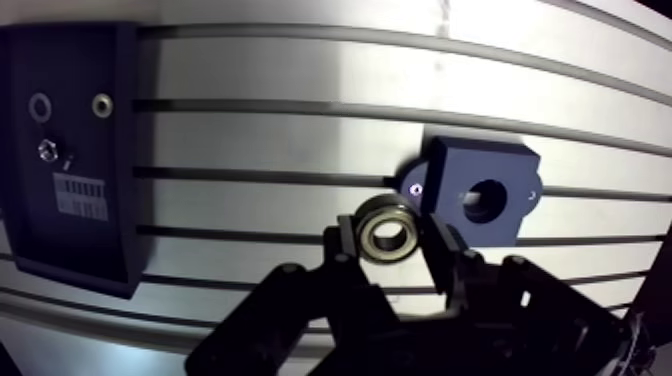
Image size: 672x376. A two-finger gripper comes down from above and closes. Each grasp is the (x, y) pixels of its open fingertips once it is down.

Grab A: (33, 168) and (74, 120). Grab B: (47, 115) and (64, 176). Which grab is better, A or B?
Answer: A

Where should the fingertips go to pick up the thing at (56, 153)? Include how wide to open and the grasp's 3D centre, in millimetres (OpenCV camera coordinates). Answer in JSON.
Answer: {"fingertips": [[25, 149], [84, 142]], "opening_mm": 63, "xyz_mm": [-203, -35, 237]}

